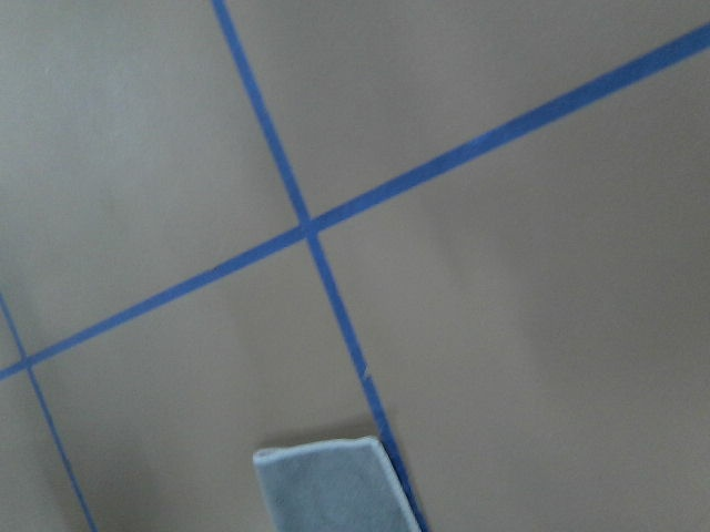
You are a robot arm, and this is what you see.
If you measured straight from the point at (202, 478) to the point at (75, 395) with a ruler, what would you get?

6.7 in

How far off is the point at (416, 494) from whoever took this picture?

13.7 in

How much extra depth does the point at (104, 203) have over the point at (667, 336)?

7.0 in

How far is the point at (372, 389) from me, looking through this camera?

13.7 in

Taking depth into account, what's the distance between the point at (480, 444) and the point at (416, 494)?

2.5 in

